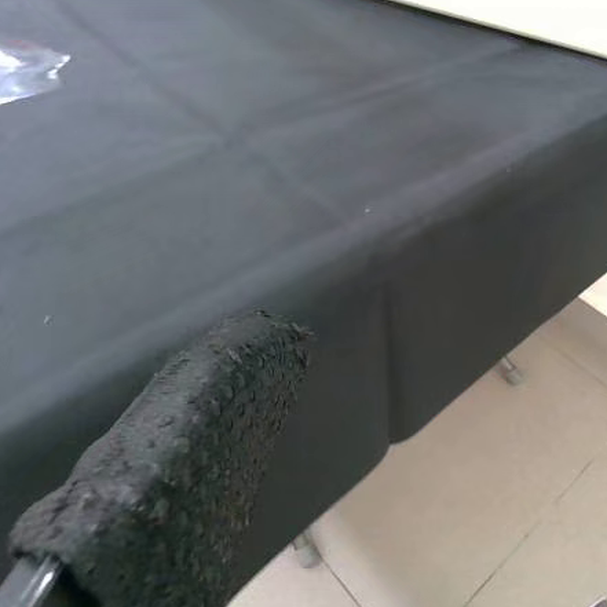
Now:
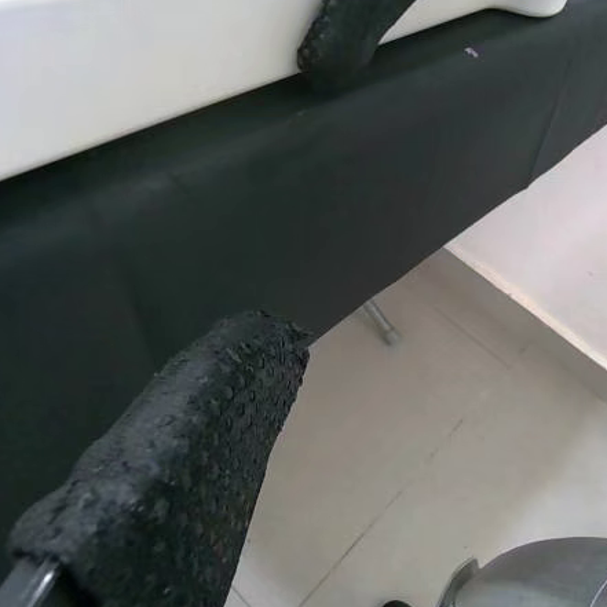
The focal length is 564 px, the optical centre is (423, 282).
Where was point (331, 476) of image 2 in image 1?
[459, 513]
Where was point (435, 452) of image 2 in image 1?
[563, 493]
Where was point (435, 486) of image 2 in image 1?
[564, 529]
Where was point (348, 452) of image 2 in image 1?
[476, 489]
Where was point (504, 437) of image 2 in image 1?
out of view
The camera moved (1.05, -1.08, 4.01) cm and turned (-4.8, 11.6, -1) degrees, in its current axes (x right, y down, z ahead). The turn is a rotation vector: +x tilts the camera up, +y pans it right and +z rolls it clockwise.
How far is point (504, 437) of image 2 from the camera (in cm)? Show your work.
In image 1: out of view, so can't triangulate
Estimated depth ≈ 95.1 cm
